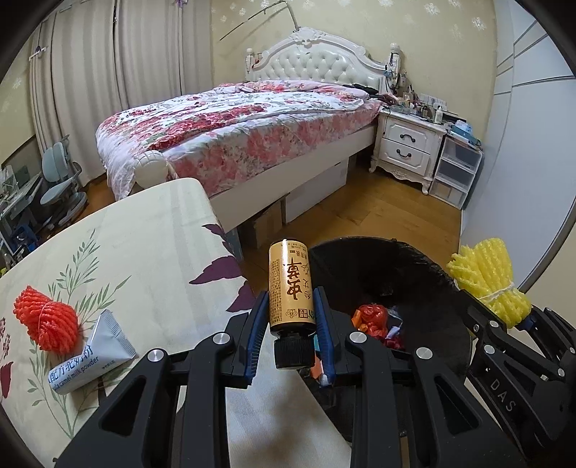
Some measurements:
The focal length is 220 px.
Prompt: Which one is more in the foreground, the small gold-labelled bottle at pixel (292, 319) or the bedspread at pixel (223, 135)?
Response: The small gold-labelled bottle is nearer the lens.

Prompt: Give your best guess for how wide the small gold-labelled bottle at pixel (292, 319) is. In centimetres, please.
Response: Something like 2.1cm.

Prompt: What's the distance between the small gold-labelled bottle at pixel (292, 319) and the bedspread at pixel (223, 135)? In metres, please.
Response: Close to 0.652m.

